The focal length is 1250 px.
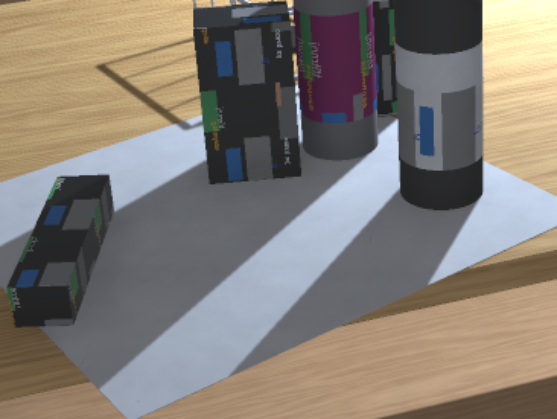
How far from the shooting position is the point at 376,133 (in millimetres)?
1240

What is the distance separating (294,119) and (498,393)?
1.209 metres

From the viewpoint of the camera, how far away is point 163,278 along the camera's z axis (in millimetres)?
1056

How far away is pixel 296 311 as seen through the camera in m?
0.998

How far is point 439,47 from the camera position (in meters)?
1.049

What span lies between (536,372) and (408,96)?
1.317m

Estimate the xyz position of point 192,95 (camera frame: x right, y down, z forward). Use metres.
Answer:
(-0.096, -0.127, 1.395)

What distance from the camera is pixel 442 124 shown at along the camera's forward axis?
1082mm

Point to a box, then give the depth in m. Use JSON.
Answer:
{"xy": [247, 92], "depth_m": 1.155}

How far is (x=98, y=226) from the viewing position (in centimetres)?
109.8

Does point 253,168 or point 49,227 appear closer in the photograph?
point 49,227

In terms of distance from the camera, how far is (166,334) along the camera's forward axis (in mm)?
983

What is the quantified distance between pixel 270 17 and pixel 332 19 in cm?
6.0

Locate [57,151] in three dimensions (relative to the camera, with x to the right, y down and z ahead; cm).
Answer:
(-22.8, -6.0, 129.1)

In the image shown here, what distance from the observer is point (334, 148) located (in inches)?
48.00

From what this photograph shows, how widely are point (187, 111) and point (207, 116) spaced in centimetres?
19.4

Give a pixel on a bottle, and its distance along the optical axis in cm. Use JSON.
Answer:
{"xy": [439, 58], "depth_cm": 105.3}
